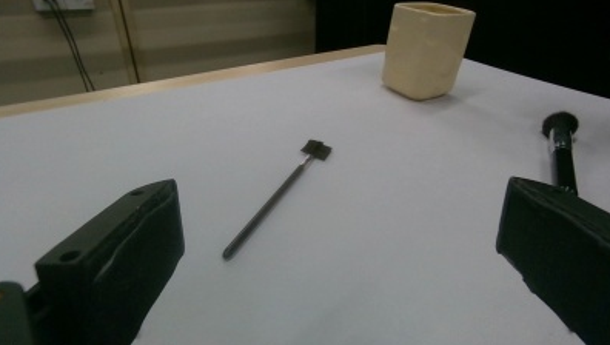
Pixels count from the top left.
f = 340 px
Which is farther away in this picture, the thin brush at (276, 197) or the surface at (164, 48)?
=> The surface at (164, 48)
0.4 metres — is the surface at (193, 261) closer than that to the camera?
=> Yes
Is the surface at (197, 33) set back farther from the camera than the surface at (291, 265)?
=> Yes
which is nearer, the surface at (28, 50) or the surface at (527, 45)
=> The surface at (527, 45)
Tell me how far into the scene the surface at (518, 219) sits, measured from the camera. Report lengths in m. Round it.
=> 0.08 metres
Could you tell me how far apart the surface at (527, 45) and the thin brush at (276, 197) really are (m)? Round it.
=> 0.93 metres
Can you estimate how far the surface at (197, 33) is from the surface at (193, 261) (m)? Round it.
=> 1.49 metres
